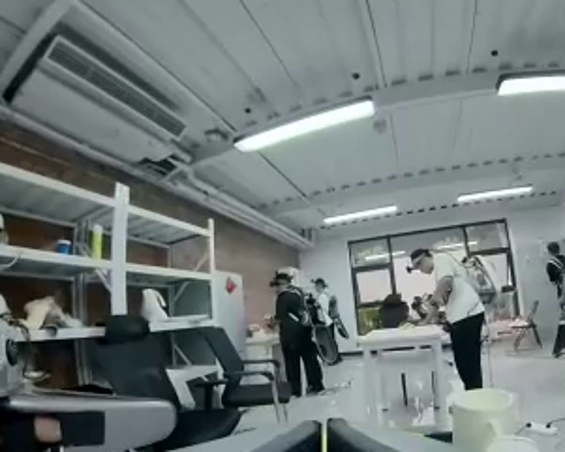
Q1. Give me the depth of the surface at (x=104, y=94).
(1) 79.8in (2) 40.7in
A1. 1

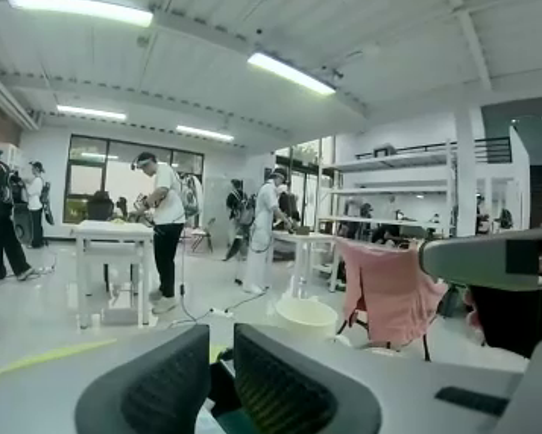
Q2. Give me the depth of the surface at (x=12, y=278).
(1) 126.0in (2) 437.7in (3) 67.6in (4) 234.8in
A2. 3

